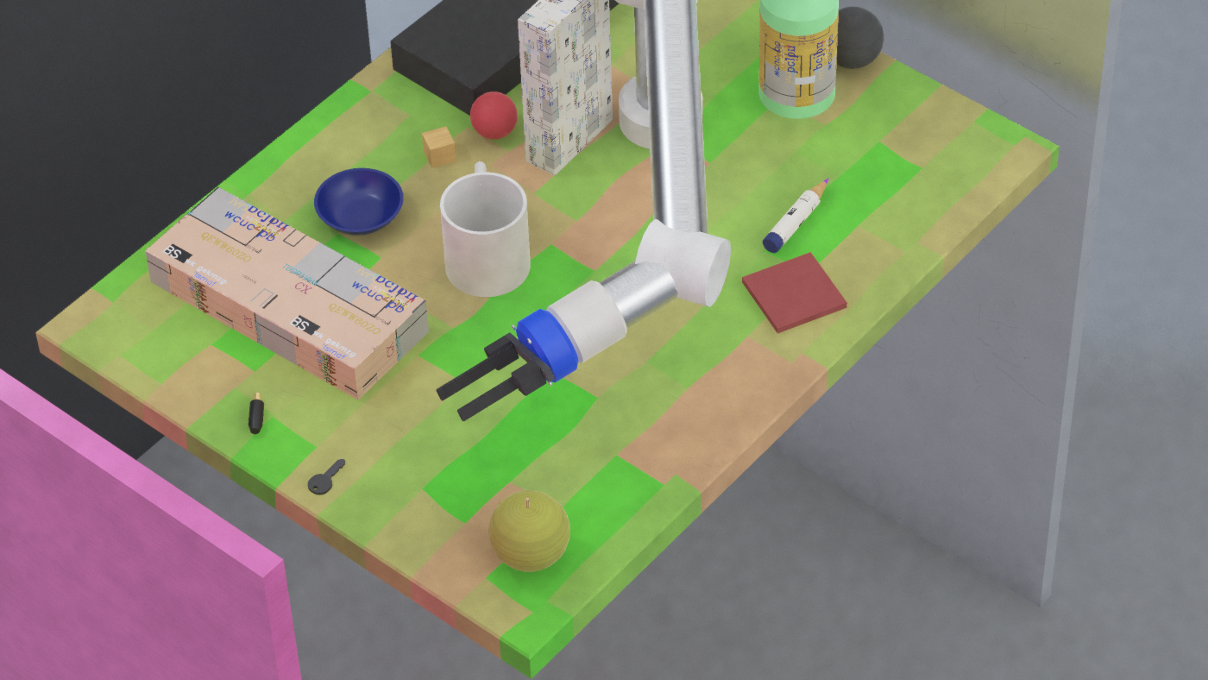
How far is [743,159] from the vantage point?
120.44 inches

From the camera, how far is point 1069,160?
3.138m

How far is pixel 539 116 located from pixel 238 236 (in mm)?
286

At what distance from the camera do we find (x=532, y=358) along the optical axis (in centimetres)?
274.7

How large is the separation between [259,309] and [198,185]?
0.752 metres

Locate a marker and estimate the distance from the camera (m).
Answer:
[794,218], 2.986 m

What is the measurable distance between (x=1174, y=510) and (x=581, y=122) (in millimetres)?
986

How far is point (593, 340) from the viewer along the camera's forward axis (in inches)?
108.34

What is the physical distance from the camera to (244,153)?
3660 millimetres

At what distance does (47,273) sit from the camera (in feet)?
11.424

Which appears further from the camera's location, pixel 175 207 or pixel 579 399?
pixel 175 207

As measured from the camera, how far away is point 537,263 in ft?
9.774

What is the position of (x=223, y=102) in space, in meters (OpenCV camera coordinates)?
(-0.400, -0.250, 3.583)

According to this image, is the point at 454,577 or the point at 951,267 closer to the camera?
the point at 454,577

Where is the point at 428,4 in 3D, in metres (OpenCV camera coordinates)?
(-0.220, -0.419, 4.267)

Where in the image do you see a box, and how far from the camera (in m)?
[564,78], 2.983 m

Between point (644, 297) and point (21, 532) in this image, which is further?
point (644, 297)

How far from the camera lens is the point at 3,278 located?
3426 millimetres

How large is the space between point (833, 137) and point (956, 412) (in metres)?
0.519
